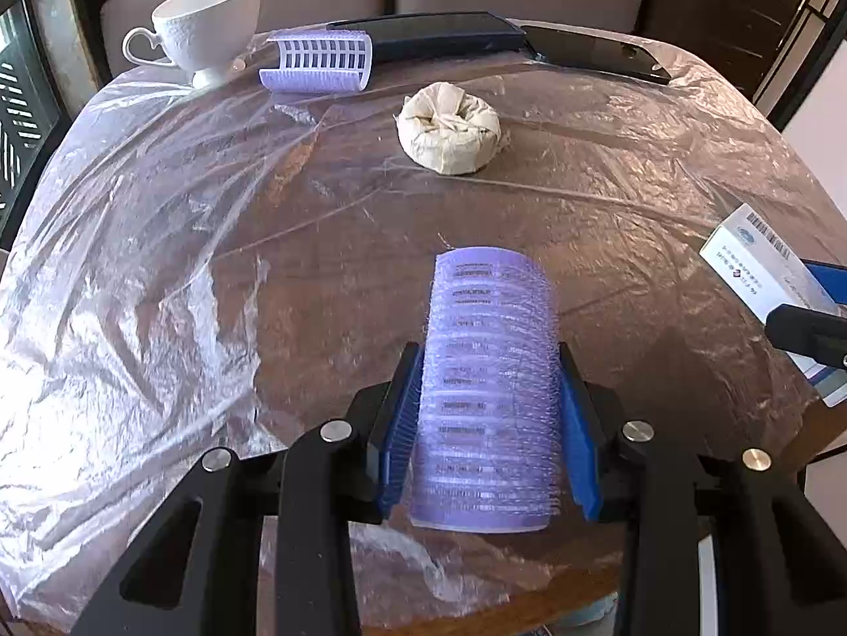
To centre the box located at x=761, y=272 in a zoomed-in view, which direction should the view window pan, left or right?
right
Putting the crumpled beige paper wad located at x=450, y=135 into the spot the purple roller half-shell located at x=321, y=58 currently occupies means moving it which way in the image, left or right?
left
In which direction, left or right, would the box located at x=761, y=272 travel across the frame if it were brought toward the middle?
left
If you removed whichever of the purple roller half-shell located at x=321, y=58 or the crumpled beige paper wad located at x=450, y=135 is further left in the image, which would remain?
the crumpled beige paper wad
